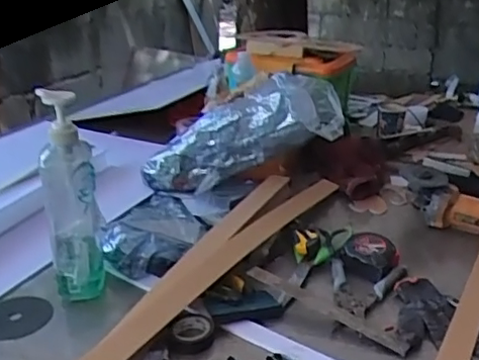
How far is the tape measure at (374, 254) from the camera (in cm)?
92.1
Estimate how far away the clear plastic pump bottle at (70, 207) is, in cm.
77.0
